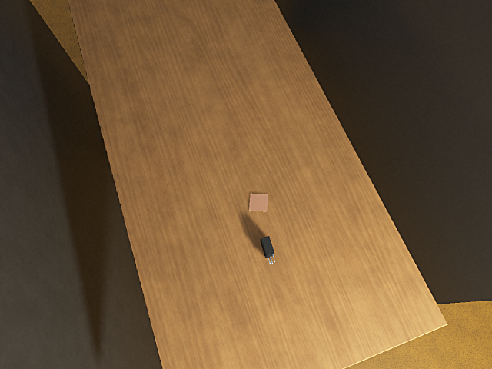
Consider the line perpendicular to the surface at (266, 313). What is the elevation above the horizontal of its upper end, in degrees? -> roughly 90 degrees
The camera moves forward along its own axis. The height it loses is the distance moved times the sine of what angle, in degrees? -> roughly 69 degrees
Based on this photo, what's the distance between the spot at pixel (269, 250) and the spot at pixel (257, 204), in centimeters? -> roughly 12.9 cm
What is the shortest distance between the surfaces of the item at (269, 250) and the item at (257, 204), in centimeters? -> roughly 7.0 cm
